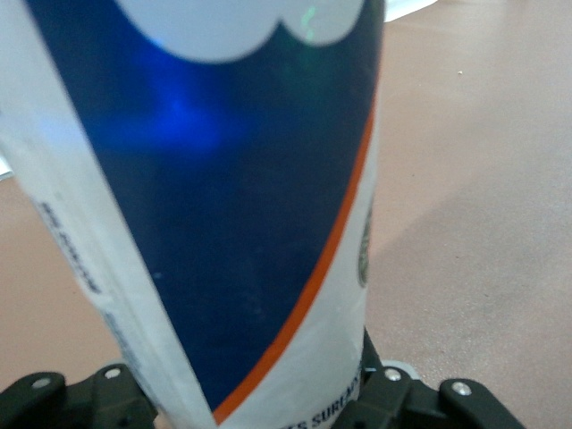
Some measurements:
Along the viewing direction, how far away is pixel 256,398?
7.8 centimeters
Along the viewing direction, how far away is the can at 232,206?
5.4 centimeters
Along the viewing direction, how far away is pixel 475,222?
24.0 centimeters
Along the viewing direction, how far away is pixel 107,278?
6.0 centimeters
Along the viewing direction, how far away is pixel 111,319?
6.9 centimeters
